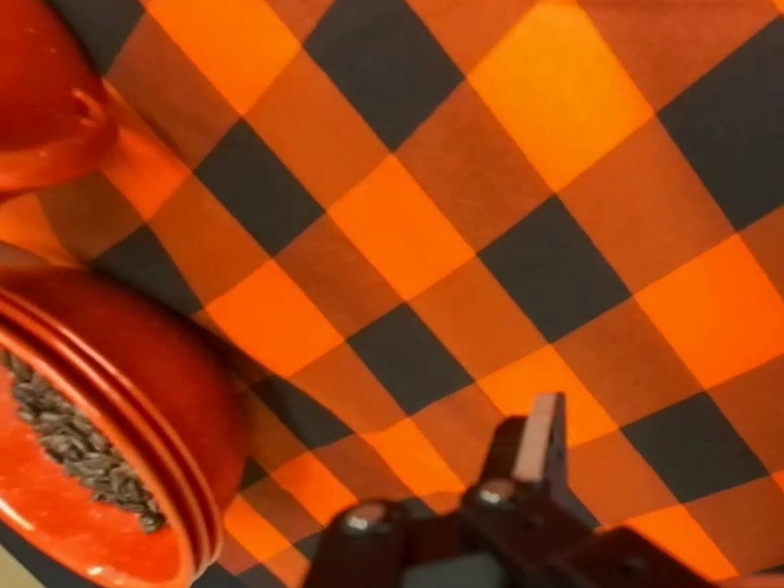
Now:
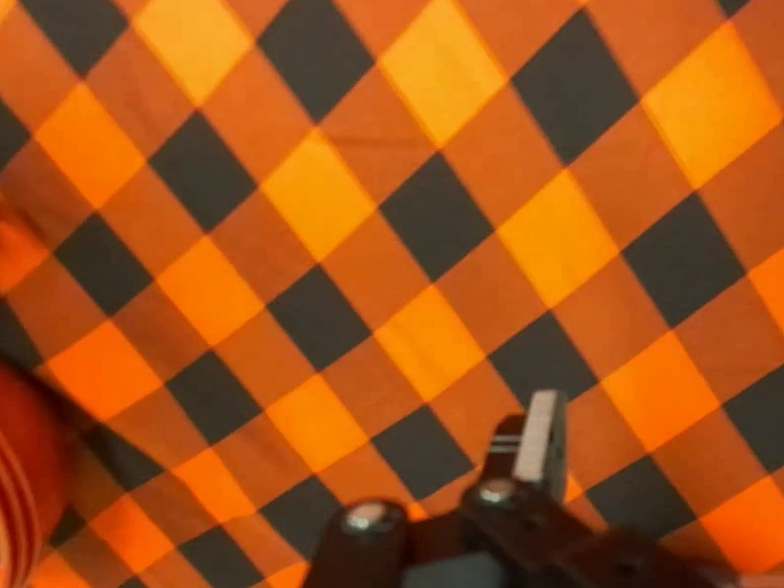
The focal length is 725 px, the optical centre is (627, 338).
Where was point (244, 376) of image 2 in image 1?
[442, 336]
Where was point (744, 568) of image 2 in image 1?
out of view
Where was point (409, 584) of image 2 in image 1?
on the gripper
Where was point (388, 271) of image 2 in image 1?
[652, 210]
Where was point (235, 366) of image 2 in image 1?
[430, 323]
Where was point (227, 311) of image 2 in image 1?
[419, 255]
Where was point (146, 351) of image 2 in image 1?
[317, 292]
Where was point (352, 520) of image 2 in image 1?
on the gripper
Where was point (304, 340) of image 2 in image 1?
[522, 297]
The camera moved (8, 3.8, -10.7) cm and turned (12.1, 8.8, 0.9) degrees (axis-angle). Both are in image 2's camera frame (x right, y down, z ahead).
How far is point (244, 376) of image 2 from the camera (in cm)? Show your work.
Match in image 1: (442, 336)
Lens distortion: small
Corrected for the turn = (442, 336) rotated by (-12.1, -8.8, -0.9) degrees = (312, 500)
Shift in y = 500 - 376 = 124 px
Pixels from centre = 500 - 338 = 162 px
Depth = (focal length * move down - pixels from centre * move ahead) / shift = (725 * 3.8 - 162 * (-10.7)) / 124 = (2755 - (-1733.4)) / 124 = 4488.4 / 124 = 36.2 cm
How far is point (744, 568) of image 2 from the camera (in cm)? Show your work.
Match in image 1: out of view, so can't triangulate
Estimated depth ~ 34.4 cm
